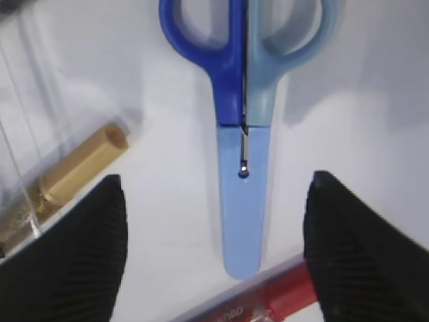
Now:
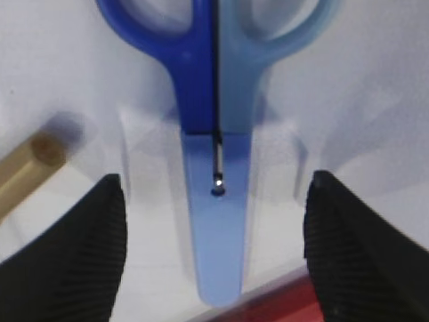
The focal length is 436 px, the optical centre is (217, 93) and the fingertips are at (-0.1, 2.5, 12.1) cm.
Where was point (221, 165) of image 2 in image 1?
[246, 153]
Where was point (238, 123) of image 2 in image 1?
[260, 118]
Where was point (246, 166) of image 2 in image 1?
[266, 153]
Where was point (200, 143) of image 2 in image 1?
[231, 134]
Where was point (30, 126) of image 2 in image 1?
[102, 119]
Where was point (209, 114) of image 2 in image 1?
[238, 110]
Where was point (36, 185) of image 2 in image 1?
[107, 163]
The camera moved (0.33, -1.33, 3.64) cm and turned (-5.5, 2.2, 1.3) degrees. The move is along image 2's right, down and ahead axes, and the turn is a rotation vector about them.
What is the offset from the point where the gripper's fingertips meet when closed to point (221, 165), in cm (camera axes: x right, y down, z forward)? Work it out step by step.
Match in image 1: (246, 153)
Lens distortion: small
Corrected for the turn = (246, 153) rotated by (5.5, -2.2, -1.3) degrees = (230, 110)
Shift in y = 110 - 165 = -55 px
Pixels from centre = 110 - 93 = 17 px
Depth = (focal length * move down - pixels from centre * move ahead) / shift = (436 * (-1.33) - 17 * 3.64) / (-55) = (-579.88 - 61.88) / (-55) = -641.76 / (-55) = 11.7 cm
Right of the camera = (x - centre x) * depth / focal length = (221 - 217) * 11.7 / 436 = 0.1 cm
Down from the camera = (y - centre y) * depth / focal length = (165 - 93) * 11.7 / 436 = 1.9 cm
Offset = (right, down, depth) - fingertips = (0.1, 1.9, 11.7) - (-0.1, 2.5, 12.1) = (0.2, -0.6, -0.4) cm
Is that point where the fingertips would close? yes
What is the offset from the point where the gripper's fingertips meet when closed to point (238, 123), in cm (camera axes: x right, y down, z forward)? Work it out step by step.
Match in image 1: (260, 118)
Lens distortion: small
Corrected for the turn = (260, 118) rotated by (5.5, -2.2, -1.3) degrees = (243, 75)
Shift in y = 75 - 123 = -48 px
Pixels from centre = 75 - 93 = -18 px
Depth = (focal length * move down - pixels from centre * move ahead) / shift = (436 * (-1.33) - (-18) * 3.64) / (-48) = (-579.88 - (-65.52)) / (-48) = -514.36 / (-48) = 10.7 cm
Right of the camera = (x - centre x) * depth / focal length = (238 - 217) * 10.7 / 436 = 0.5 cm
Down from the camera = (y - centre y) * depth / focal length = (123 - 93) * 10.7 / 436 = 0.7 cm
Offset = (right, down, depth) - fingertips = (0.5, 0.7, 10.7) - (-0.1, 2.5, 12.1) = (0.6, -1.8, -1.4) cm
Is that point where the fingertips would close? no
